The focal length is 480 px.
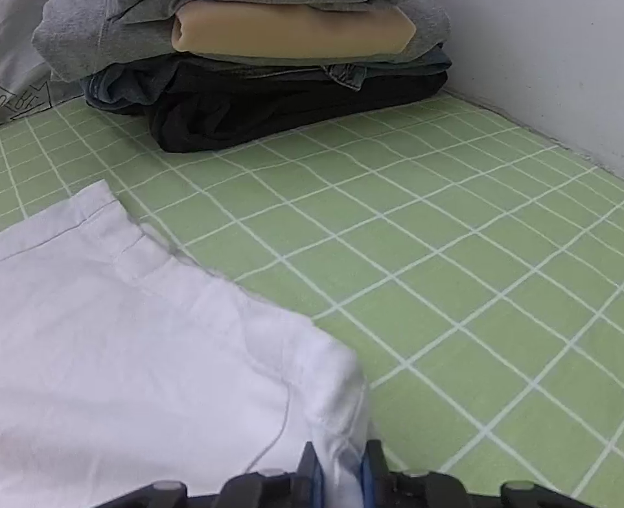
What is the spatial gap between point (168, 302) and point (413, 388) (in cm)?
11.6

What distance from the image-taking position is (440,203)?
320 millimetres

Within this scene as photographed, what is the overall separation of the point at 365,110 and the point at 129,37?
0.24 meters

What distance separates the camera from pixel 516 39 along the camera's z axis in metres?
0.43

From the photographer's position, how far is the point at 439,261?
27.0 centimetres

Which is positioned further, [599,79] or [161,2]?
[599,79]

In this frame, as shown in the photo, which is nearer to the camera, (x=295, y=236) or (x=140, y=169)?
(x=295, y=236)

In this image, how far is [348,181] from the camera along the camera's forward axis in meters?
0.34

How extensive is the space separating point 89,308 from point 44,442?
0.07 metres

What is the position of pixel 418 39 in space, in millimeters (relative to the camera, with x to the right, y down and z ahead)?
(89, -192, 391)

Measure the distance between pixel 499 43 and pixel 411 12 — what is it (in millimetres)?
127

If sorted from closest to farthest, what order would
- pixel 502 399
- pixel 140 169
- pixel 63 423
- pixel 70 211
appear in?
pixel 63 423
pixel 502 399
pixel 70 211
pixel 140 169

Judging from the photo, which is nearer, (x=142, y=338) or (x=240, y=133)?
(x=142, y=338)

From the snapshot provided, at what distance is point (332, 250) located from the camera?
27.3 centimetres

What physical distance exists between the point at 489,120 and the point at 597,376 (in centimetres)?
32.9

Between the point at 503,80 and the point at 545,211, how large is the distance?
0.695 feet

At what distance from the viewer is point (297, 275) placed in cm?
25.6

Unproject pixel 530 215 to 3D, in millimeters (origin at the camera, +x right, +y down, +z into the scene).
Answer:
(152, -31, 318)

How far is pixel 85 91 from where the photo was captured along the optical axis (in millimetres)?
349

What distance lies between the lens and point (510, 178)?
360 millimetres

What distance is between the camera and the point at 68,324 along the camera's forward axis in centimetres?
20.4

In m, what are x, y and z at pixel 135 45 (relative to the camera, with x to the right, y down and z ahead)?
(-0.128, -0.154, 0.312)

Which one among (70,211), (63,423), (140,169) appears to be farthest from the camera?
(140,169)
